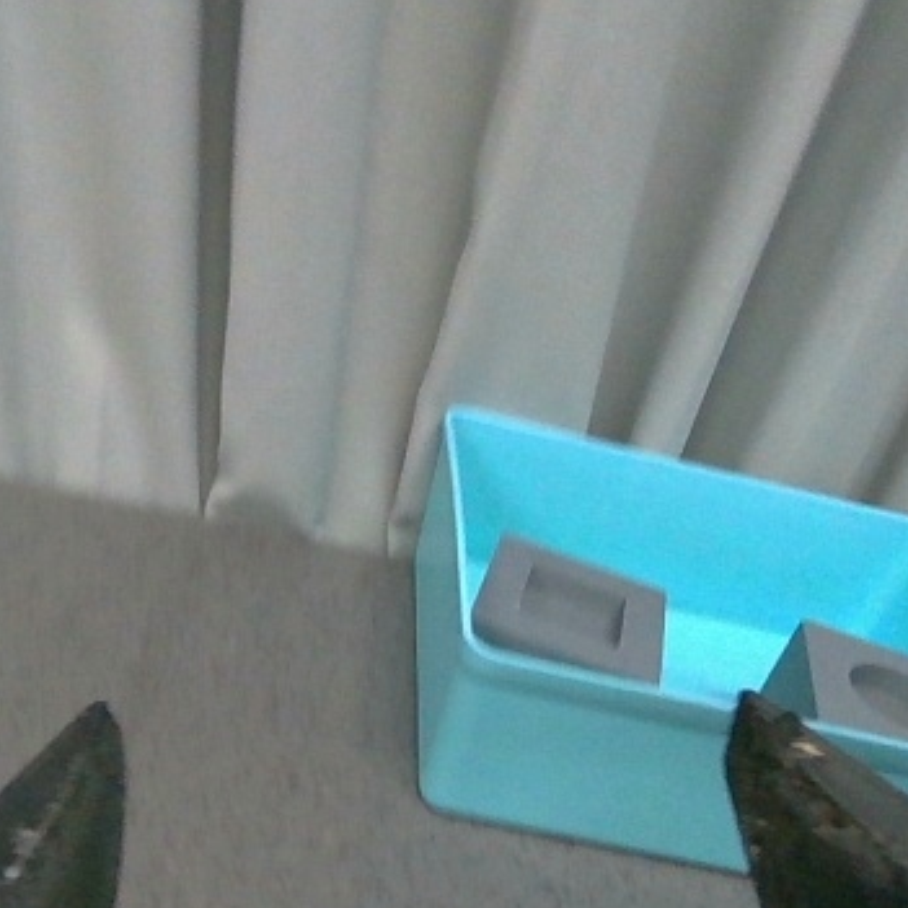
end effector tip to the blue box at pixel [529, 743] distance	36.6 centimeters
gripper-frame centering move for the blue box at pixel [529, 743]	8.5 centimeters right / 23.5 centimeters down
